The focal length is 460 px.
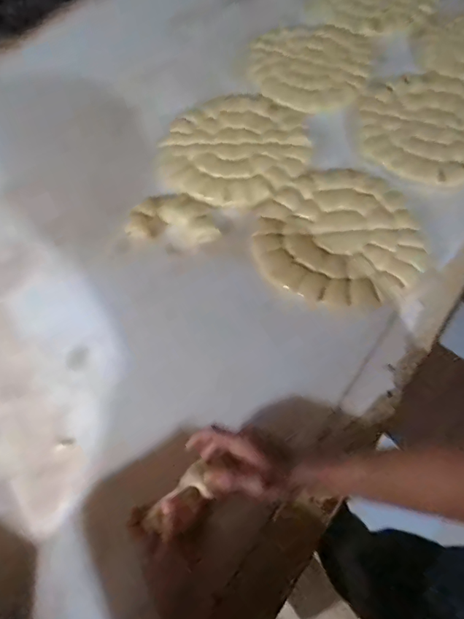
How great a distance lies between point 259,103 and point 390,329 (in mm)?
561

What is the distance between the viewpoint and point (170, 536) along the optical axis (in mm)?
507

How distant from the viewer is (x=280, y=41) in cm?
103.1

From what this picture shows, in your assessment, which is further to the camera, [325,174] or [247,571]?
[325,174]

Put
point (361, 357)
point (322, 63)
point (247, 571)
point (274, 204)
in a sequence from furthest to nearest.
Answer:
1. point (322, 63)
2. point (274, 204)
3. point (361, 357)
4. point (247, 571)

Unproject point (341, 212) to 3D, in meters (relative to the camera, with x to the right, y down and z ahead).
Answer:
(0.192, -0.171, 0.804)

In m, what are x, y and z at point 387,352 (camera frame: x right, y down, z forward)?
(0.235, 0.066, 0.694)

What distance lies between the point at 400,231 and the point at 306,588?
1.14 metres

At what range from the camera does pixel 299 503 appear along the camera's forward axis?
0.58 metres

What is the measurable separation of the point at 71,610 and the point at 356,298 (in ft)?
1.84

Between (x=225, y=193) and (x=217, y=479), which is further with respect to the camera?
(x=225, y=193)

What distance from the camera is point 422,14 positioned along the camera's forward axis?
1.10m

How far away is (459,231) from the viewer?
0.95 m

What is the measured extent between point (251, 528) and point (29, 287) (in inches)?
19.86

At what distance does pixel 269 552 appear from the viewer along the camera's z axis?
53.4cm

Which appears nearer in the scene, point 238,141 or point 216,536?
point 216,536

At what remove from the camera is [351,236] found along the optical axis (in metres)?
0.76

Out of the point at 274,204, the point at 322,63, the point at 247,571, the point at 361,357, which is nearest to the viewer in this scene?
the point at 247,571

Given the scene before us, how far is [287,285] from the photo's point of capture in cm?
73.5

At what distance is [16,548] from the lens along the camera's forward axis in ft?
1.88

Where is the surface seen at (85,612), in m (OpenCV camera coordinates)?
(-0.172, 0.356, 0.539)

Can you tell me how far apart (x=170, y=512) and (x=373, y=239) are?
0.52 m

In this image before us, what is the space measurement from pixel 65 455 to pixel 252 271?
0.41m
